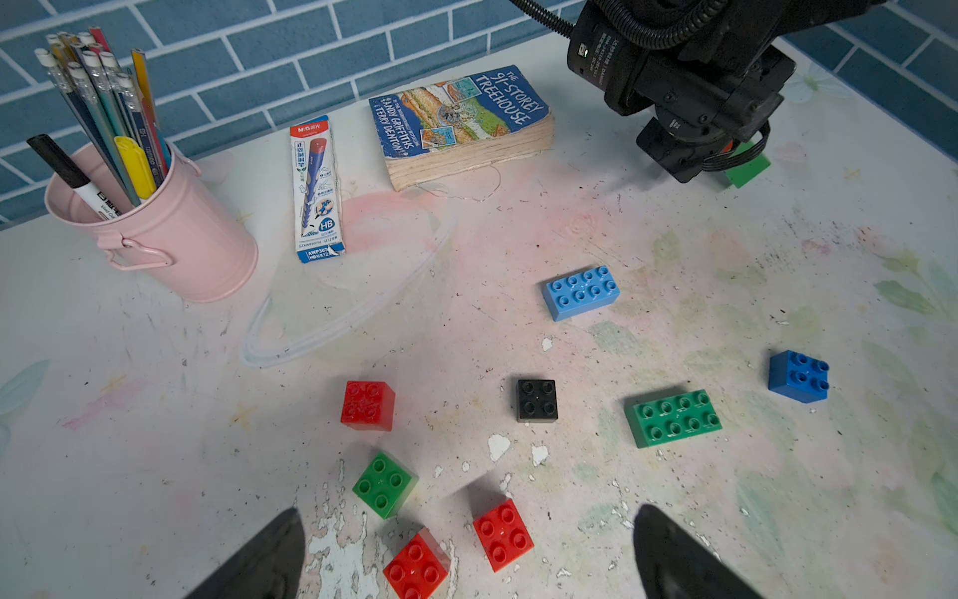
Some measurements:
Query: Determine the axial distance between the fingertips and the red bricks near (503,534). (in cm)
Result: Still 8.2 centimetres.
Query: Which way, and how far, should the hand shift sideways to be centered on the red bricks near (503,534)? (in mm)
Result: Roughly 24 millimetres to the right.
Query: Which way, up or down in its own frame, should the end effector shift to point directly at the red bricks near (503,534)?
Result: The gripper should go down.
